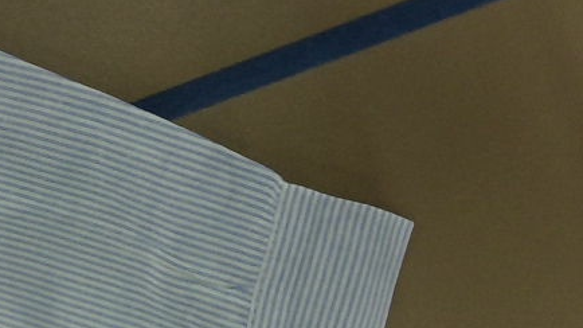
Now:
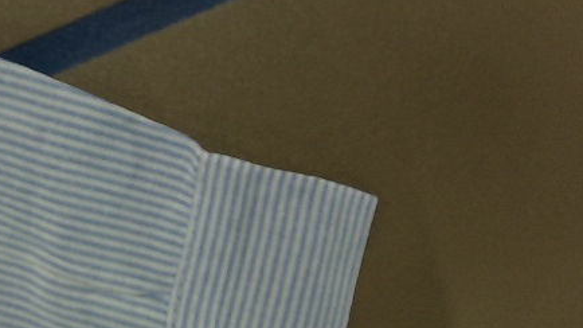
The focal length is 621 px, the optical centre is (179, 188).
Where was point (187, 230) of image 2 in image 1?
[268, 240]
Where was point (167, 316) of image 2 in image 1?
[250, 304]
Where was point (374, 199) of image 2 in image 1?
[411, 223]
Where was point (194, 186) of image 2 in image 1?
[275, 207]
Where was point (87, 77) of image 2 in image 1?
[199, 123]
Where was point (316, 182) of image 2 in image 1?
[368, 208]
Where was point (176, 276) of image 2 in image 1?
[259, 274]
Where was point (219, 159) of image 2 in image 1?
[296, 188]
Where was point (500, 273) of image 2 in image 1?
[509, 285]
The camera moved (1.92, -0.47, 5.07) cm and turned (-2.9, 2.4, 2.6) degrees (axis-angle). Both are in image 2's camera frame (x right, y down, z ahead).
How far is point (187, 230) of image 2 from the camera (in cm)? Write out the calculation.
Same point in image 1: (268, 240)
Lens distortion: small
With the camera's turn undone = (268, 240) rotated by (2.9, -2.4, -2.6) degrees = (243, 205)
Disparity in x = 243 - 187 = 56 px
Pixels from centre = 243 - 179 = 64 px
Depth = (focal length * move right - pixels from centre * move ahead) / disparity = (621 * 1.92 - 64 * 5.07) / 56 = (1192.32 - 324.48) / 56 = 867.84 / 56 = 15.5 cm
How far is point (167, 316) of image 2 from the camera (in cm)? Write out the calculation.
Same point in image 1: (250, 304)
Lens distortion: small
With the camera's turn undone = (250, 304) rotated by (2.9, -2.4, -2.6) degrees = (228, 269)
Disparity in x = 228 - 167 = 61 px
Pixels from centre = 228 - 179 = 49 px
Depth = (focal length * move right - pixels from centre * move ahead) / disparity = (621 * 1.92 - 49 * 5.07) / 61 = (1192.32 - 248.43) / 61 = 943.89 / 61 = 15.5 cm
